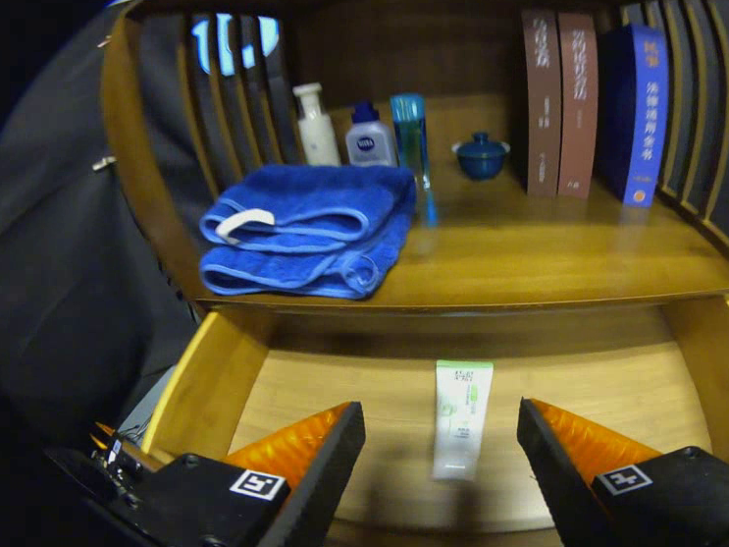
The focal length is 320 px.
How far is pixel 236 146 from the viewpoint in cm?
33.7

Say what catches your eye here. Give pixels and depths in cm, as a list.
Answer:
- folded blue towel [307,231]: 25.1 cm
- wooden drawer [217,379]: 27.6 cm
- tall blue tube [413,149]: 36.6 cm
- blue cap [366,113]: 36.8 cm
- countertop [551,262]: 22.7 cm
- white pump bottle [317,125]: 36.8 cm

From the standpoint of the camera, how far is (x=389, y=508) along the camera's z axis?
0.198 metres

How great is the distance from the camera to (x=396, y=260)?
274mm

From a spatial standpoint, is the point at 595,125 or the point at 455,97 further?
the point at 455,97

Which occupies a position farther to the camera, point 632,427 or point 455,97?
point 455,97

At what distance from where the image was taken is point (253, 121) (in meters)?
0.358

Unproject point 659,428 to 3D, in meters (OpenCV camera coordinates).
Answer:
(0.254, 0.169, 0.162)

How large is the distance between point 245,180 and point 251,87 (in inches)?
7.06

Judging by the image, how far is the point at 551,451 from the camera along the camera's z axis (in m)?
0.081

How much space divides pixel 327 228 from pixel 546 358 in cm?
25.0

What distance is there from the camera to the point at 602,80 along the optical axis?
0.823 ft

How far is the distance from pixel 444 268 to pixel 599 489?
0.215 m

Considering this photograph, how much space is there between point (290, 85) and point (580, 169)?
44.6cm

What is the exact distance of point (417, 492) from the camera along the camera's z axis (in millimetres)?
204

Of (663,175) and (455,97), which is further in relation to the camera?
(455,97)

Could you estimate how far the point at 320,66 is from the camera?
0.417 metres

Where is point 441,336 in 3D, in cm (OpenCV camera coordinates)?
(8.0, 7.7, 32.9)
